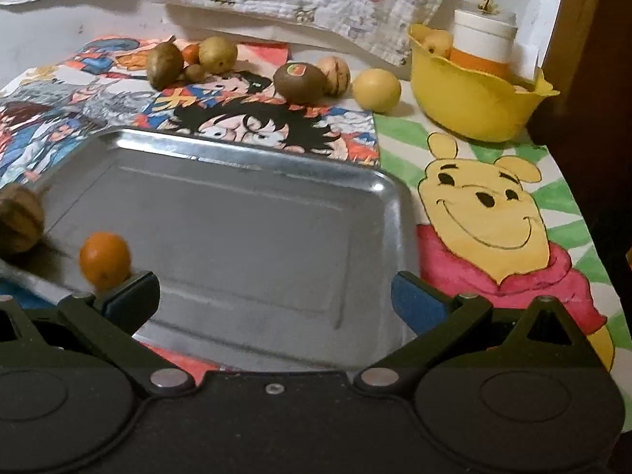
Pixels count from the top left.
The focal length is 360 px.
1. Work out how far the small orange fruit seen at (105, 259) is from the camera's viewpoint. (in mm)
190 mm.
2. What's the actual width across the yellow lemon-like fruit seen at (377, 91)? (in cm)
6.2 cm.
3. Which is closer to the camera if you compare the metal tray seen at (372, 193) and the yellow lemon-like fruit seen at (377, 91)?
The metal tray.
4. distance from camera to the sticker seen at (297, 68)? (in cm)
40.8 cm.
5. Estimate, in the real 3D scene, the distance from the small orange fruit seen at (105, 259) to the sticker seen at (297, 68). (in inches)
12.2 in.
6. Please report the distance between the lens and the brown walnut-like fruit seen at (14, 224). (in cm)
18.9 cm.
